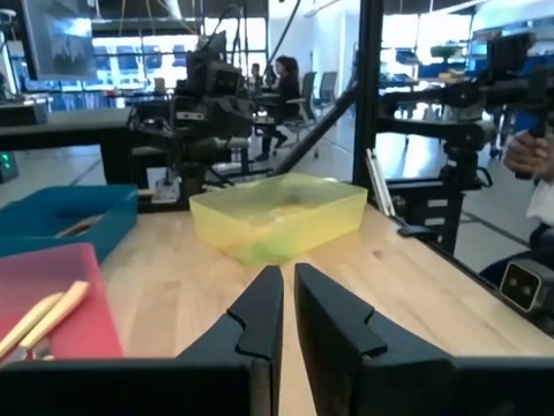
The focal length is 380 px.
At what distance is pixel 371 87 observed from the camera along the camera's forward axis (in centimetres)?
73.8

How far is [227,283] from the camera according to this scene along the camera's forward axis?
48.4 centimetres

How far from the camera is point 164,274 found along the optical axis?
19.97 inches

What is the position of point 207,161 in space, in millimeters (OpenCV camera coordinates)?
(-141, -94, 744)

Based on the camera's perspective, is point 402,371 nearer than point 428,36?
Yes

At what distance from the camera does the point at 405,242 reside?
603mm

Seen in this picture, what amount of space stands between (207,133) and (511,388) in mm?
575

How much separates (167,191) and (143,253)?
0.823ft

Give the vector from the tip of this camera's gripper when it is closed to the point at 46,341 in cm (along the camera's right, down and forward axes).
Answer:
(-23.6, 11.5, 24.9)

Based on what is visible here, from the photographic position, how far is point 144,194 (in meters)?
0.796

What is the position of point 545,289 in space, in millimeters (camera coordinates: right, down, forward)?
(270, 82, 393)

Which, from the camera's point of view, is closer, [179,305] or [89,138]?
[179,305]

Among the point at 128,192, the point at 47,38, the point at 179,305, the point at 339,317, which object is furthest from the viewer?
the point at 47,38

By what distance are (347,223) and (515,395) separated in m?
0.595

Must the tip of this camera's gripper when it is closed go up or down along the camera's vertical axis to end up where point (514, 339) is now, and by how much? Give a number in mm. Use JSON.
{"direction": "down", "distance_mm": 109}

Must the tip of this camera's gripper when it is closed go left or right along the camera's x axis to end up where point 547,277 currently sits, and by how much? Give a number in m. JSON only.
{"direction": "right", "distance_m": 0.271}

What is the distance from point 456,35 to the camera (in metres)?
4.473

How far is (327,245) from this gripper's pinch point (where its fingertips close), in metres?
0.489

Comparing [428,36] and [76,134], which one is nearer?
[76,134]

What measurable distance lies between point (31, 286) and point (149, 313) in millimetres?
145

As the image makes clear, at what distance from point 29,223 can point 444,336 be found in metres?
0.657

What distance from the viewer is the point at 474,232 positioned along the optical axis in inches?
105.49

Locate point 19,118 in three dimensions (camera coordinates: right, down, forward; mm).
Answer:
(-716, -249, 981)

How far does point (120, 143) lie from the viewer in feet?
3.408

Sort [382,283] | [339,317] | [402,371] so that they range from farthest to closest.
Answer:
[382,283]
[339,317]
[402,371]

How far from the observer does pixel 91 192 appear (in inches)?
27.08

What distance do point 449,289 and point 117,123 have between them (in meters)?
0.925
